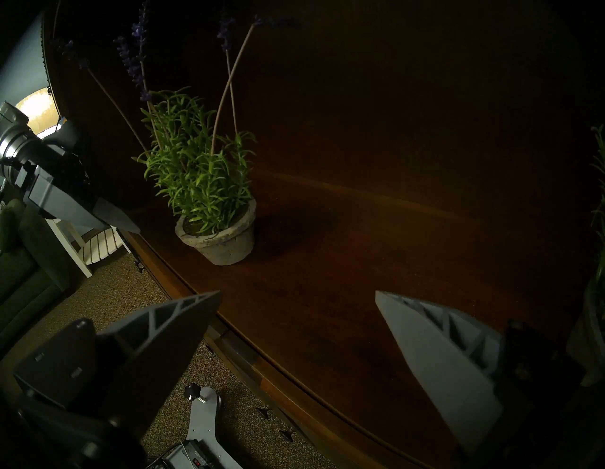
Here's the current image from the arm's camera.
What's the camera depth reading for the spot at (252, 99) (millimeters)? The camera is 420 mm from the spot at (252, 99).
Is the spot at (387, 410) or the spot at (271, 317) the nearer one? The spot at (387, 410) sits closer.
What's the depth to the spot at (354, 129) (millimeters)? It's about 328 mm away.
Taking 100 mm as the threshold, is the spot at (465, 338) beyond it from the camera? Nope.
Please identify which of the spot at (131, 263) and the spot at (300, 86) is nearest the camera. The spot at (300, 86) is nearer.
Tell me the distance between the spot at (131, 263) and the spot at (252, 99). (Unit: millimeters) 1721 mm or so.
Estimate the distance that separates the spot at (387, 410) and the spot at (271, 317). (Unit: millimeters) My estimate is 123 mm.
